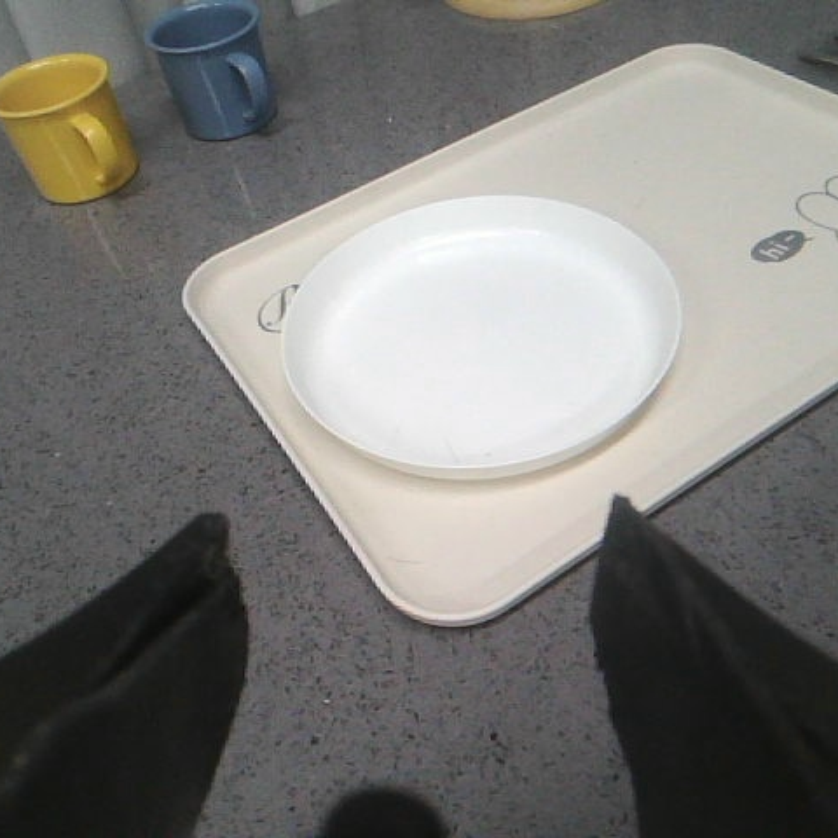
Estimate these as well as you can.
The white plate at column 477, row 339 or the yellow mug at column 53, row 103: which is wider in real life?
the white plate
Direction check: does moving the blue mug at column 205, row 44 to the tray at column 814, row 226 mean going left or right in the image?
right
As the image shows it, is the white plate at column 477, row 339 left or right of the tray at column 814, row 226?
left
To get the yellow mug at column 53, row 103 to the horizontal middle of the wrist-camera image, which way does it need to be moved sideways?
right
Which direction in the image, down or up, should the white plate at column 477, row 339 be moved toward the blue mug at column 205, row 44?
up
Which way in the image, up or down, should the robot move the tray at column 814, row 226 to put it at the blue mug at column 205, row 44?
up
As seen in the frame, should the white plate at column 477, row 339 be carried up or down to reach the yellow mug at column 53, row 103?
up
